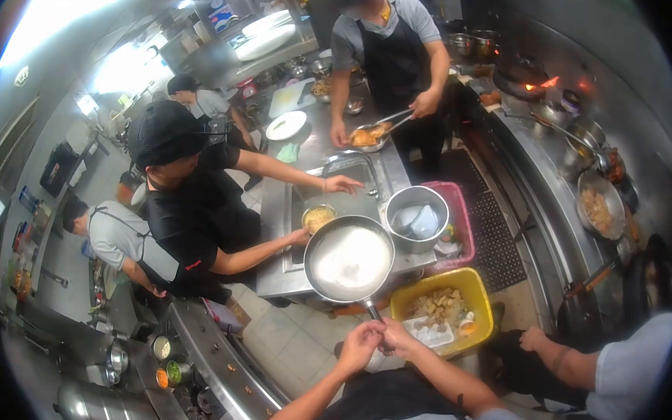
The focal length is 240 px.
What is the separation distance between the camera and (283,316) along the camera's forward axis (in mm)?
1584

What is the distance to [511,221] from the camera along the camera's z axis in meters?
1.45

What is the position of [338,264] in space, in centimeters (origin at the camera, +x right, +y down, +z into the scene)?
(1.0, 18.7, 80.9)

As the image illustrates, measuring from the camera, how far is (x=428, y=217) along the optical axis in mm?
739

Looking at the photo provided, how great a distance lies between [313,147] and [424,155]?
95.2cm

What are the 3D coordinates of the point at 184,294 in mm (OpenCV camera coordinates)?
(-1034, 581, 1312)

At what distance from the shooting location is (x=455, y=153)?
76.05 inches

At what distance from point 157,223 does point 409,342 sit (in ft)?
2.38

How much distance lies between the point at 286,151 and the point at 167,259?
0.97 m

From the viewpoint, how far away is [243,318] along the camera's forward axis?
1708 mm

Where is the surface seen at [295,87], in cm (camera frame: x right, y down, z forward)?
(-30.2, -92.1, 160.4)

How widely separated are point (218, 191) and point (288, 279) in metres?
0.41

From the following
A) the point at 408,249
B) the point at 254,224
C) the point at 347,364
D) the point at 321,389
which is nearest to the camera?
the point at 321,389

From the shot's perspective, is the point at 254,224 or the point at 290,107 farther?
the point at 290,107

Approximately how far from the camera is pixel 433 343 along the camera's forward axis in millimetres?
870

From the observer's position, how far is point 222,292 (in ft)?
5.76

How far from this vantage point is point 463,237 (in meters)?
1.05

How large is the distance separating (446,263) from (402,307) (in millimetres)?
282

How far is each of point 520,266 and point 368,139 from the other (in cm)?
138.1

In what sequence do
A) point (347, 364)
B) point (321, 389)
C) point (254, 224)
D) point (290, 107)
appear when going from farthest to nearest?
point (290, 107), point (254, 224), point (347, 364), point (321, 389)

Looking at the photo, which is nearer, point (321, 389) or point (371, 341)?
point (321, 389)

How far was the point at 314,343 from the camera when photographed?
141.5 centimetres
